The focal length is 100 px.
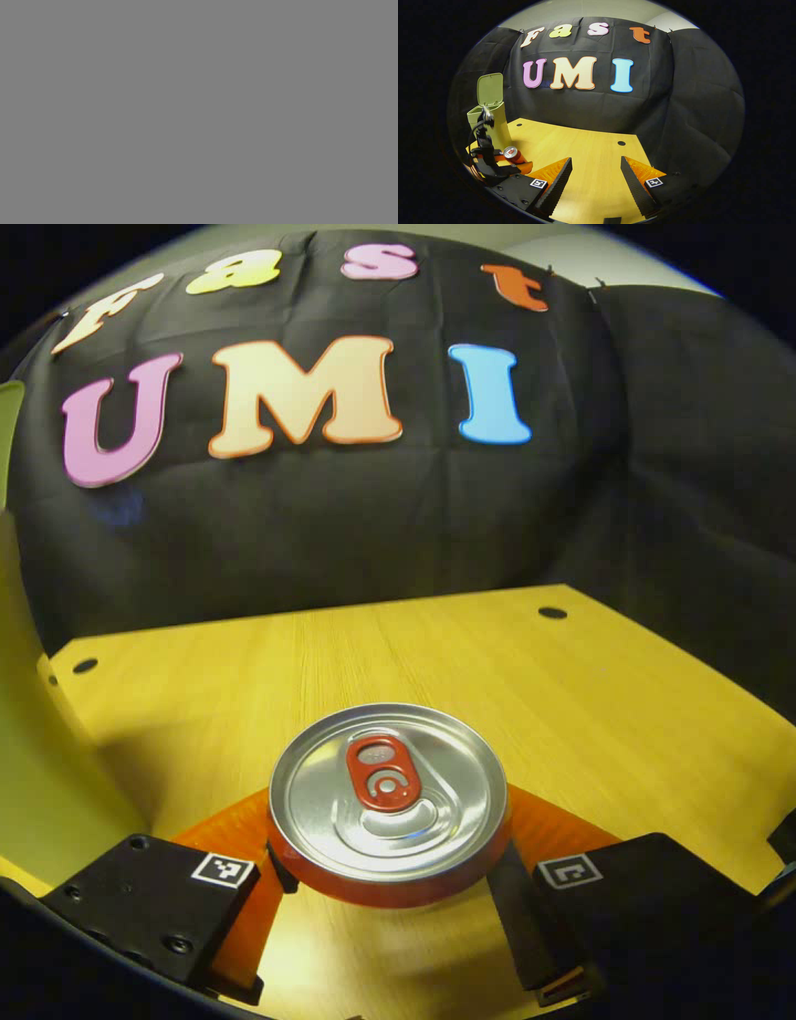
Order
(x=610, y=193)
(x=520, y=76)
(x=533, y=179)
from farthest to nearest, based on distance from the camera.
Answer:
(x=520, y=76)
(x=610, y=193)
(x=533, y=179)

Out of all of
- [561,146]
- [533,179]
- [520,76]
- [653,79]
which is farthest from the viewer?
[520,76]

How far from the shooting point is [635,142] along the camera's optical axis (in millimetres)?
631

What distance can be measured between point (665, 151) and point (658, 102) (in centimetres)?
47.3

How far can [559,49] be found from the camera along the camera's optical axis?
0.609m

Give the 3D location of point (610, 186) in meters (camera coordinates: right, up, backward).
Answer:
(0.062, -0.274, -0.305)

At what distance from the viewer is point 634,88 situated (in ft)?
2.122

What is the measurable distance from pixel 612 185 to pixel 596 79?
704mm

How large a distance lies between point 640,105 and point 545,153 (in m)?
0.699

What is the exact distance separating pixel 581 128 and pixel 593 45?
77.6 centimetres

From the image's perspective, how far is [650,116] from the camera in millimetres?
721

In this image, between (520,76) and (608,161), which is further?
(520,76)

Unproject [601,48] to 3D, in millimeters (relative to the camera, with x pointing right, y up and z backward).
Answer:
(57, 638, -585)

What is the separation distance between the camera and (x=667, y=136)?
681 mm

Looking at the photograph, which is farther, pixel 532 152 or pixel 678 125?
pixel 678 125

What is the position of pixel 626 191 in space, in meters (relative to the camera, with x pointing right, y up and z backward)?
(0.118, -0.290, -0.280)

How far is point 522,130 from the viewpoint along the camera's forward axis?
2.046 ft

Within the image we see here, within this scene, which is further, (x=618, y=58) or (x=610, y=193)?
(x=618, y=58)

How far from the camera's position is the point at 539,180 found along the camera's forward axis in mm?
71

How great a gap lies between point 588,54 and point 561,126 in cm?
67.2

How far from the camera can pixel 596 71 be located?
64.4cm

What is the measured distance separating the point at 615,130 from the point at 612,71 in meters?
0.506

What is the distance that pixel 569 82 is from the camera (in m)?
0.687
